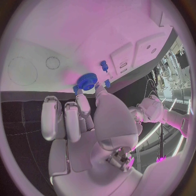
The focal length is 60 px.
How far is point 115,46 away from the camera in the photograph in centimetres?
8.5

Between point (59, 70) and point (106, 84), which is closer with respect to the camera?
point (59, 70)

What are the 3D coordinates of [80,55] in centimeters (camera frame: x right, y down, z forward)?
(-2.6, -5.8, 8.2)

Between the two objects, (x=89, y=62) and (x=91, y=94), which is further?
(x=91, y=94)

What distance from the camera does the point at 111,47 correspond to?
0.085 metres

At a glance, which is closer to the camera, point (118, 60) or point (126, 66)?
point (118, 60)

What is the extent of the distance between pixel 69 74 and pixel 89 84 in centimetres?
5.8

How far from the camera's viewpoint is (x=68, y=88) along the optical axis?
163 mm

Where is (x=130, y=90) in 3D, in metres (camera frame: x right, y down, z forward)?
(0.464, -0.078, 0.660)

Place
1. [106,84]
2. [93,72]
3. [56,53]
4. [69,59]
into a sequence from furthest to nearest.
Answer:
[106,84] → [93,72] → [69,59] → [56,53]

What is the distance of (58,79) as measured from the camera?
0.349ft

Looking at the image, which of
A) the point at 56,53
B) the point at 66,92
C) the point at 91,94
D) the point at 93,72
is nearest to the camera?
the point at 56,53

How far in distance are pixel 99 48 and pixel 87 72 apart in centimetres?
6.3

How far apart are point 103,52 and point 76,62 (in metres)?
0.053

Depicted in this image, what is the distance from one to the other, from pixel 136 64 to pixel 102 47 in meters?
0.163

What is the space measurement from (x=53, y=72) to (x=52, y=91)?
0.074 meters

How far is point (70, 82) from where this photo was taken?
0.140 m

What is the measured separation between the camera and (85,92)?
0.269 meters

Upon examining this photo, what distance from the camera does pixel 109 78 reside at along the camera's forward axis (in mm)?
226

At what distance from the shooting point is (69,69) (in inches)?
3.86

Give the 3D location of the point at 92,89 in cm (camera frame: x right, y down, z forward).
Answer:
(-1.8, -3.4, 26.3)

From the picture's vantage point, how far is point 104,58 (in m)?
0.110

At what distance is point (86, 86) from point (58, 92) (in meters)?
0.098
